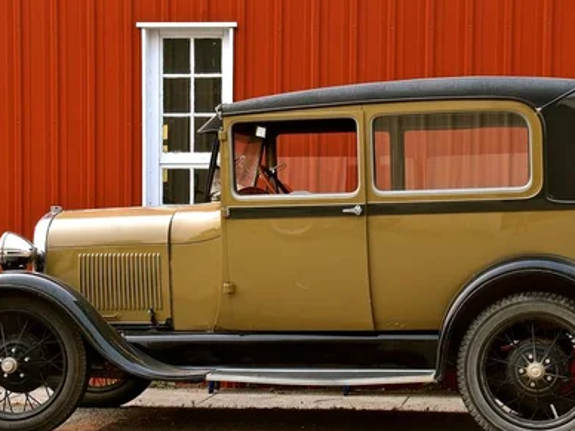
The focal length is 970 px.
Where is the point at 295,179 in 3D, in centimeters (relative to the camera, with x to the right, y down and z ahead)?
(5, -22, 604)

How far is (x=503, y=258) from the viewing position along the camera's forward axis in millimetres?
5509

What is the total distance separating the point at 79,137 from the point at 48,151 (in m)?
0.29

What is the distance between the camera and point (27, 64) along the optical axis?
813cm

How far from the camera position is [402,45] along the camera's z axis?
7729 mm

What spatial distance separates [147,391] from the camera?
7585 mm

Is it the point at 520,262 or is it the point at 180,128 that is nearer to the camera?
the point at 520,262

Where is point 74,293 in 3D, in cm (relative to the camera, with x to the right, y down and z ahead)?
(-127, 47, 578)

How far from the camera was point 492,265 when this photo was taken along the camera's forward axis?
5.48 meters

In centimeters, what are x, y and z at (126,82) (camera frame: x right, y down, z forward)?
(-133, -110, 802)

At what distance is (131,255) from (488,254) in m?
2.22

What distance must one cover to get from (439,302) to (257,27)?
3.25 m

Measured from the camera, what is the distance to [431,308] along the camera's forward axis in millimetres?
5653

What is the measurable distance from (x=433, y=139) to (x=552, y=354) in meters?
1.41

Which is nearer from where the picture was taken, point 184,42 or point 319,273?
point 319,273

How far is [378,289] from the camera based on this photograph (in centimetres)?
568

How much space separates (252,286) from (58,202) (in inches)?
112

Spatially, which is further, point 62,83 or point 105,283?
point 62,83

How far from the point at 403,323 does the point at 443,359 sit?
0.39m

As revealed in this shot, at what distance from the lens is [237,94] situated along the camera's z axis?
26.0 feet

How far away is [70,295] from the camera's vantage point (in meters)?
5.74
